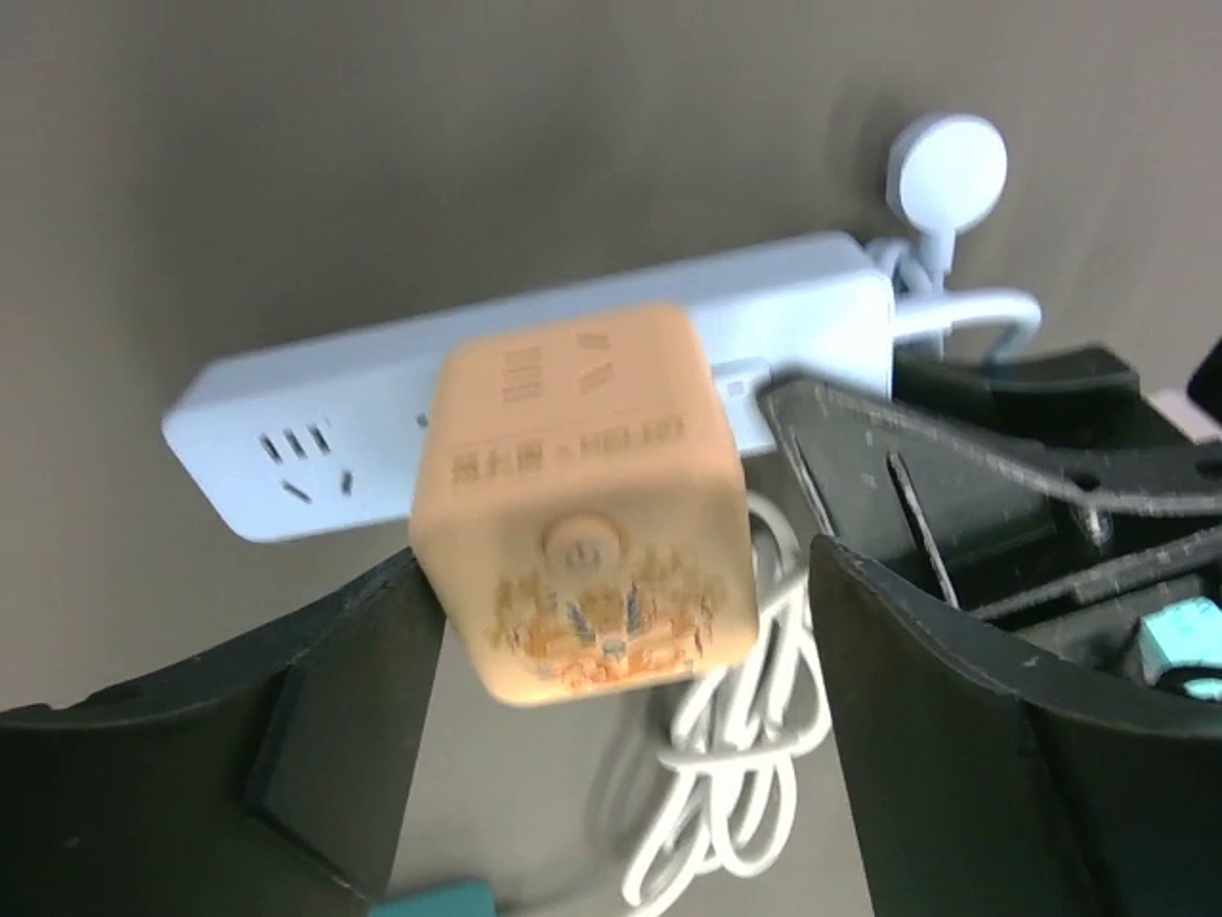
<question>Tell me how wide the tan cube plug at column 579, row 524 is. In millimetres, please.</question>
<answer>around 55 mm</answer>
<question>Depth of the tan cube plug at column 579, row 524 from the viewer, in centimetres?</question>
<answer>around 12.1 cm</answer>
